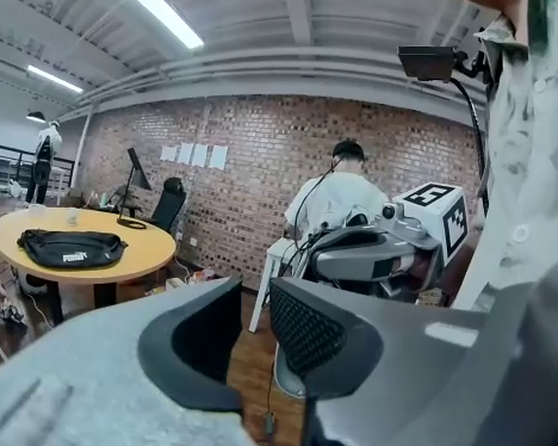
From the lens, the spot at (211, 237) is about 7.0 ft away.
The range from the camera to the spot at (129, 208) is 5.1 ft.
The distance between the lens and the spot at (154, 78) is 5.8 ft.
